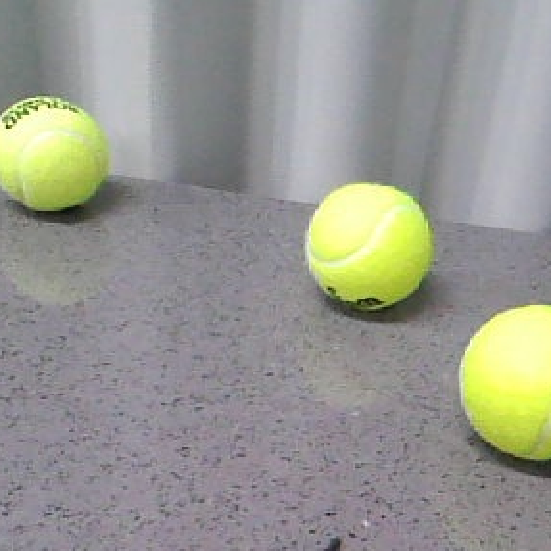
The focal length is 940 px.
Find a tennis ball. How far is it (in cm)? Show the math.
Position in the image: (538, 369)
Edges: (539, 306), (539, 459)
Apparent size = 459 - 306 = 153 px
Physical size ≈ 6.5 cm
Depth = focal length × physical size / apparent size = 940 × 6.5 / 153 = 39.9 cm
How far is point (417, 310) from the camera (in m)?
0.521
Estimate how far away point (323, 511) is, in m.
0.377
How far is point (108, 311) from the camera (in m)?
0.489
